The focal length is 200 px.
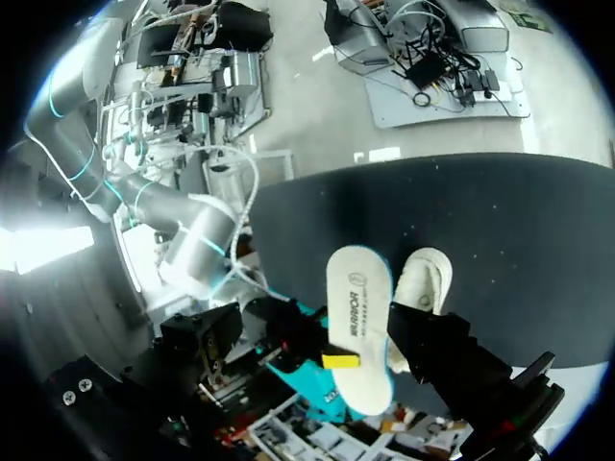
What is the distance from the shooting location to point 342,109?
1031mm

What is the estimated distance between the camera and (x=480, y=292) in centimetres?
22.3

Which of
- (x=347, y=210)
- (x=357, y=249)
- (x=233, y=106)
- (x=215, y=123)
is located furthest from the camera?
(x=215, y=123)

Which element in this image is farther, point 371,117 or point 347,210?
point 371,117

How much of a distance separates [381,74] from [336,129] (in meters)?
0.454

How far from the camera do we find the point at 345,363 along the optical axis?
187mm

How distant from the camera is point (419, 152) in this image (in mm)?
817

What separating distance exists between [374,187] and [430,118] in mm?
700

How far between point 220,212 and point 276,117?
148.6 cm

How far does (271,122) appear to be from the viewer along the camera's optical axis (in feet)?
4.991

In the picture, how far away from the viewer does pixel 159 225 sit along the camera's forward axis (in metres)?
0.326

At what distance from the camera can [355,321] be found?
0.584ft

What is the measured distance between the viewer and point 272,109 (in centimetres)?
145.4

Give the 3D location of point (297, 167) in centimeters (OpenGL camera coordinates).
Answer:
(-11.4, 51.4, -146.7)

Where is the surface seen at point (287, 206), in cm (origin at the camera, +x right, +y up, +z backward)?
(-6.2, 7.2, -50.1)

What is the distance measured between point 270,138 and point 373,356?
1767 millimetres

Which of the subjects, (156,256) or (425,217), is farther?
(156,256)

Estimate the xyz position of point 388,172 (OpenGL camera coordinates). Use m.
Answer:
(0.117, 0.098, -0.288)

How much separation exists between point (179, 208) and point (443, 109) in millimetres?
982

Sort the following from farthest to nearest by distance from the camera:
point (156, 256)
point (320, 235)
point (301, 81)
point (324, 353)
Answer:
point (156, 256)
point (301, 81)
point (320, 235)
point (324, 353)

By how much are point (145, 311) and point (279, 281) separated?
527.1cm

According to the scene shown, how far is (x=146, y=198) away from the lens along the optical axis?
12.24 inches

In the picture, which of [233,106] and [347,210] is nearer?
[347,210]
